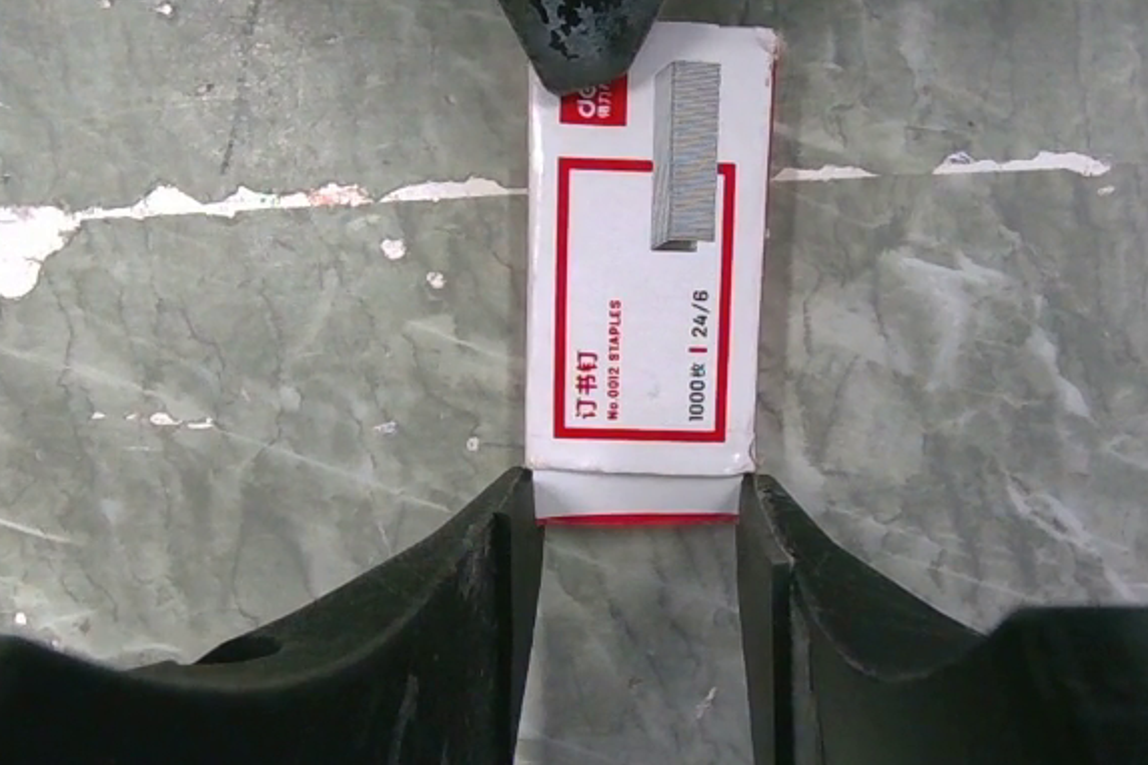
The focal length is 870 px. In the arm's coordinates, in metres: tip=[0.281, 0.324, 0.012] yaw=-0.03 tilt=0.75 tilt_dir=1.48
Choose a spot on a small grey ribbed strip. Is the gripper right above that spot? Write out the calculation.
Small grey ribbed strip: pixel (686, 113)
Spot straight below the gripper: (641, 493)
Gap right in the image: about 0.007 m
Gap up in the image: about 0.060 m
Image right, in the arm's axes = (cos(yaw), sin(yaw)) = (cos(-0.03), sin(-0.03)) = (1.000, -0.030)
Image up, in the arm's axes = (-sin(yaw), cos(yaw)) = (0.030, 1.000)
Move = gap right * image right + gap up * image up = 0.007 * (1.000, -0.030) + 0.060 * (0.030, 1.000) = (0.009, 0.060) m
New position = tip + move = (0.281, 0.324) + (0.009, 0.060) = (0.290, 0.384) m
Length of the move = sqrt(0.009^2 + 0.060^2) = 0.061 m
Lined up (within 0.02 m)? 0.061 >= 0.02, so no
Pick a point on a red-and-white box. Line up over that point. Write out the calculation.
Red-and-white box: pixel (644, 269)
Spot straight below the gripper: (641, 493)
Gap right in the image: about 0.001 m
Gap up in the image: about 0.037 m
Image right, in the arm's axes = (cos(yaw), sin(yaw)) = (cos(-0.03), sin(-0.03)) = (1.000, -0.030)
Image up, in the arm's axes = (-sin(yaw), cos(yaw)) = (0.030, 1.000)
Move = gap right * image right + gap up * image up = 0.001 * (1.000, -0.030) + 0.037 * (0.030, 1.000) = (0.002, 0.037) m
New position = tip + move = (0.281, 0.324) + (0.002, 0.037) = (0.283, 0.361) m
Length of the move = sqrt(0.002^2 + 0.037^2) = 0.037 m
Lined up before moving (within 0.02 m)? 0.037 >= 0.02, so no
